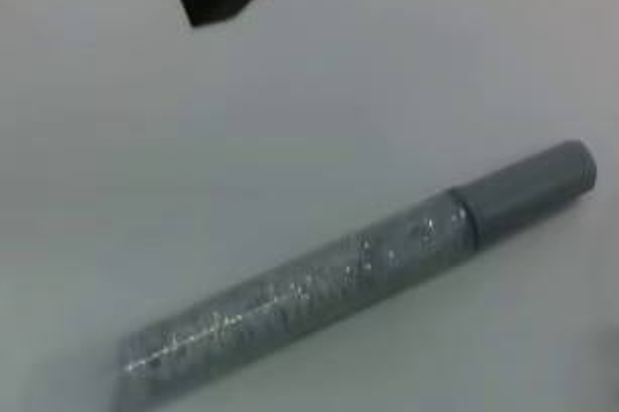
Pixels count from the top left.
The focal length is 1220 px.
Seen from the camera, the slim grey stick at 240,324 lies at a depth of 239mm.
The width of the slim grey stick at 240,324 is 14mm.
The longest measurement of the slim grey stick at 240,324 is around 111mm.
